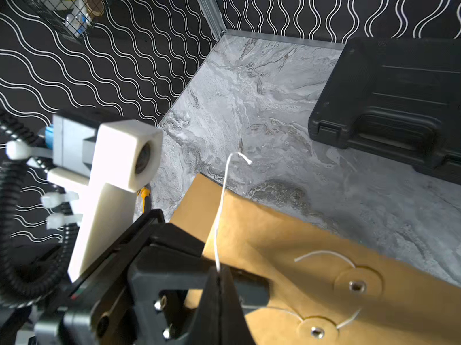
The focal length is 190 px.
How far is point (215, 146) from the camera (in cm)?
49.3
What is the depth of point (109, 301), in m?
0.10
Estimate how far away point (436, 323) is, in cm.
10.4
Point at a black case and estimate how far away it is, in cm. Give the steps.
Pixel: (416, 104)
Edge pixels: (406, 164), (408, 39)
Span in the image = sqrt((408 - 406)^2 + (164 - 39)^2) = 125 px
True span ≈ 19.7 cm
Depth = focal length * true span / span in the image = 190 * 19.7 / 125 = 29.9 cm
